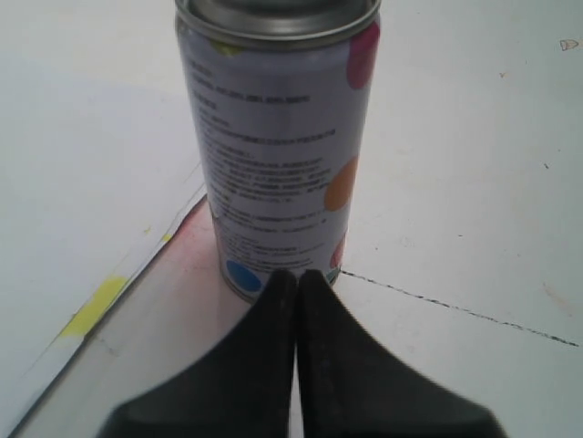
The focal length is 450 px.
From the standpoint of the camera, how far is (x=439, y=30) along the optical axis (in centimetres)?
39.9

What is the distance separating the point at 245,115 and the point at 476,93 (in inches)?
10.26

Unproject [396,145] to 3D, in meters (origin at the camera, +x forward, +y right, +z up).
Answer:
(0.291, 0.069, 0.035)

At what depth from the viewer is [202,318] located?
0.203 m

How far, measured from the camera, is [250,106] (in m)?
0.125

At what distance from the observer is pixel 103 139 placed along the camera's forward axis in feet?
0.925

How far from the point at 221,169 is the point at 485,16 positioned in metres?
0.372

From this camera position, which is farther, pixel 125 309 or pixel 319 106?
pixel 125 309

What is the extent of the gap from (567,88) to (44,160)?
366 millimetres

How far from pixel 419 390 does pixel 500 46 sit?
385 millimetres

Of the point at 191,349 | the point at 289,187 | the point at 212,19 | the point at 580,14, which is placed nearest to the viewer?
the point at 212,19

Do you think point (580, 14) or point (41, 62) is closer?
point (41, 62)

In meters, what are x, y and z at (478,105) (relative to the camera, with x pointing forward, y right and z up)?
(0.323, 0.134, 0.067)

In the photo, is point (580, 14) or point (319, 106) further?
point (580, 14)

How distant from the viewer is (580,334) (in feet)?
0.666

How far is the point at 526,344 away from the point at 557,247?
0.064 meters

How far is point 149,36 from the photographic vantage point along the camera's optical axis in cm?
37.5

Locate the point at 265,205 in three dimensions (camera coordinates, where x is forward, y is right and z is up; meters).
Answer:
(0.154, -0.009, -0.002)

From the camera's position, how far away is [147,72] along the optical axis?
33.7cm

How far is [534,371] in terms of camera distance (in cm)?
19.1

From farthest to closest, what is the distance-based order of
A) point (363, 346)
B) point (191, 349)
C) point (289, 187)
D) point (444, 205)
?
point (444, 205), point (191, 349), point (289, 187), point (363, 346)

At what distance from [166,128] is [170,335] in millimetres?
145

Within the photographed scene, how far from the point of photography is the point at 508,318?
0.208 metres
